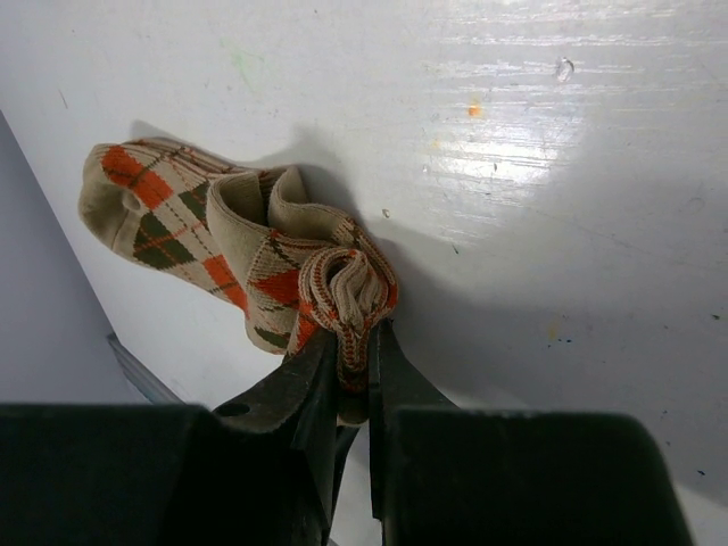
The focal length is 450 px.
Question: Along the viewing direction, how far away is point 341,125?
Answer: The depth is 5.1 inches.

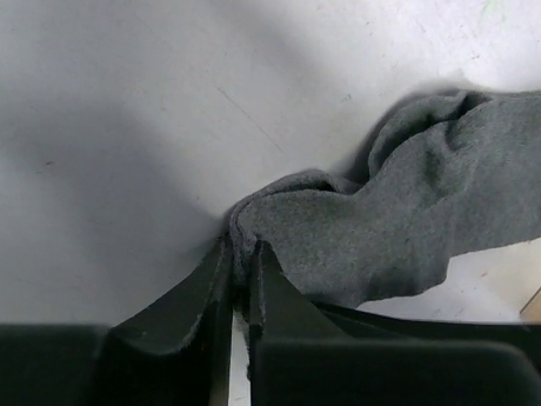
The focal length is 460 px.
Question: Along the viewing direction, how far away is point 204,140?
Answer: The depth is 5.0 inches.

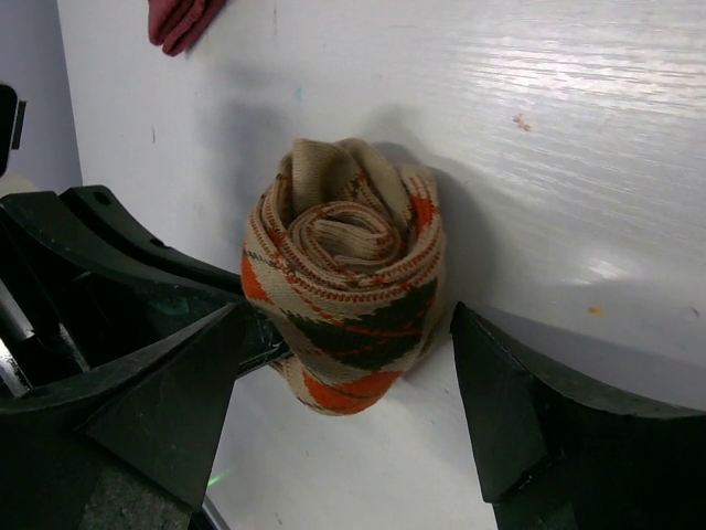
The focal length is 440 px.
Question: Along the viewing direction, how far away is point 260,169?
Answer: The depth is 8.7 inches.

